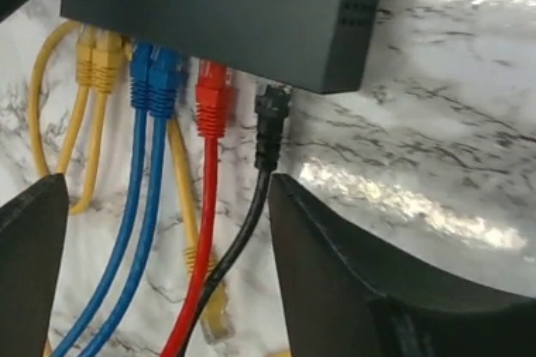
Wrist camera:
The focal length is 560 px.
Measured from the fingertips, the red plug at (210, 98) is 3 inches away.
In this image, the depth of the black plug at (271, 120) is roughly 8 inches.
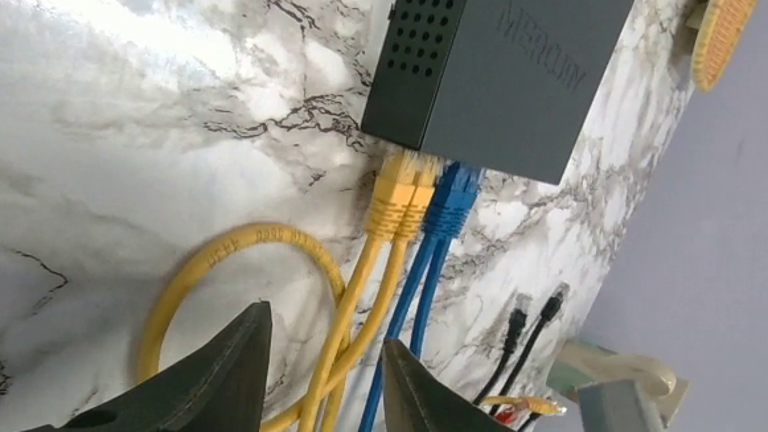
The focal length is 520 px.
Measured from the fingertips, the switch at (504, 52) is 5 inches away.
